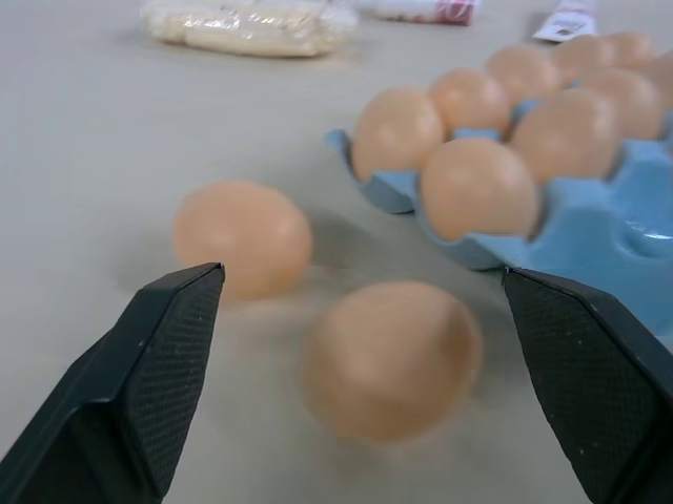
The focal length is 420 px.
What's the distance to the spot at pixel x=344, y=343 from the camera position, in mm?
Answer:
roughly 104 millimeters
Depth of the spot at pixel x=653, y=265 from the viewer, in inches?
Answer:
roughly 5.3 inches
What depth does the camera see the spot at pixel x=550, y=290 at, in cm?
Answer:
roughly 8.2 centimeters
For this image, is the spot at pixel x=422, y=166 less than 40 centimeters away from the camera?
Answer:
yes
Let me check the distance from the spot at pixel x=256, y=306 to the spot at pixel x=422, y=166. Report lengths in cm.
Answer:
roughly 8.7 centimeters
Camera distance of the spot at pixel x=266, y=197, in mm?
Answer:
roughly 138 millimeters
